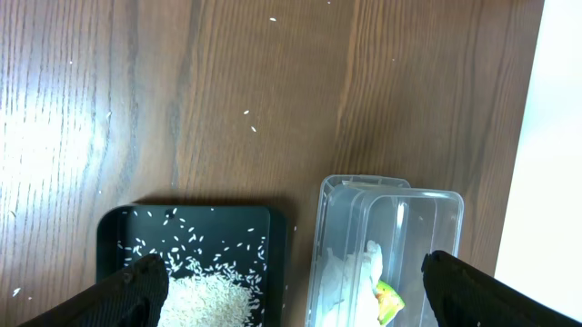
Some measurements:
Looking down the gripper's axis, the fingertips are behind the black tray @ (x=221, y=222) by 211mm.
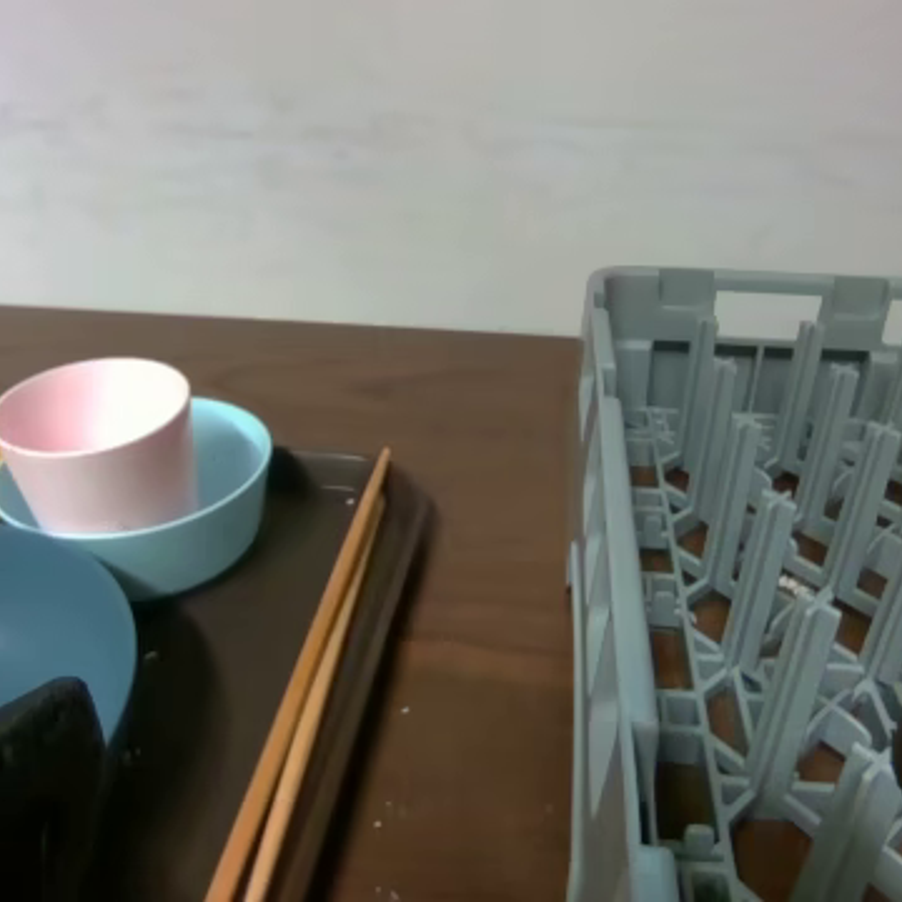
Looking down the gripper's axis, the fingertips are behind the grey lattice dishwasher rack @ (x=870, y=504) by 218mm.
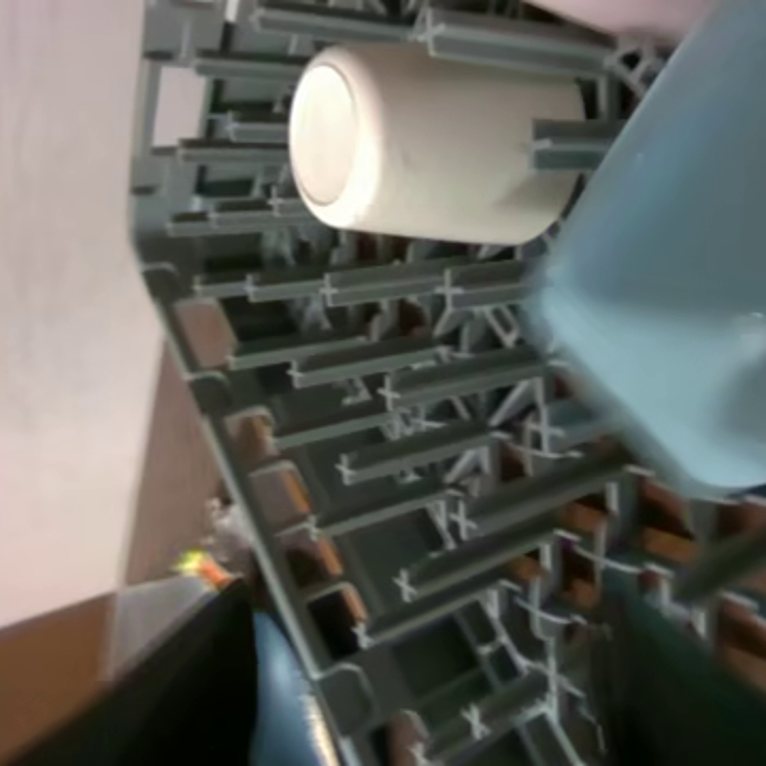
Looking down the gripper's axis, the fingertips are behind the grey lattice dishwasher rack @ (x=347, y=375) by 222mm.
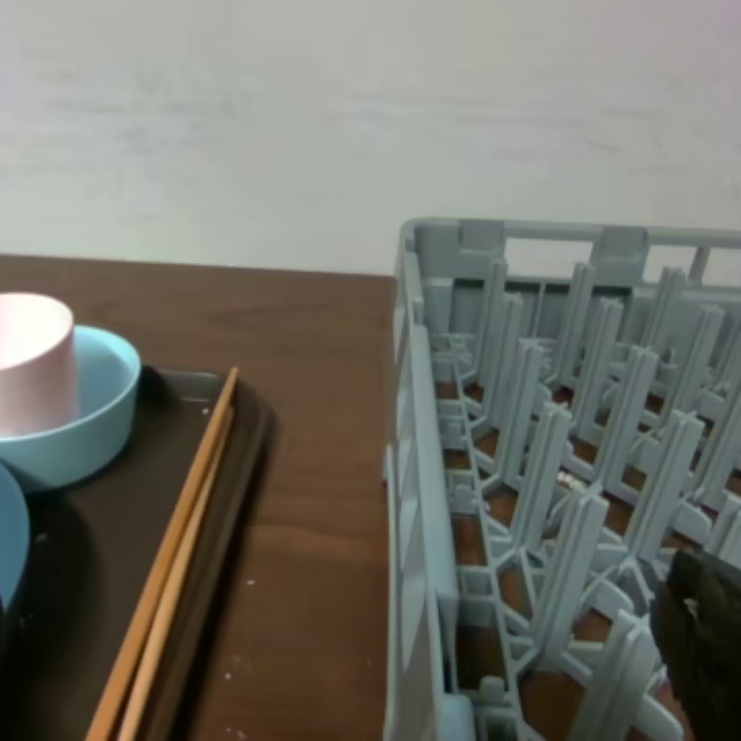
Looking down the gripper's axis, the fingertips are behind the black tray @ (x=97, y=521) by 202mm.
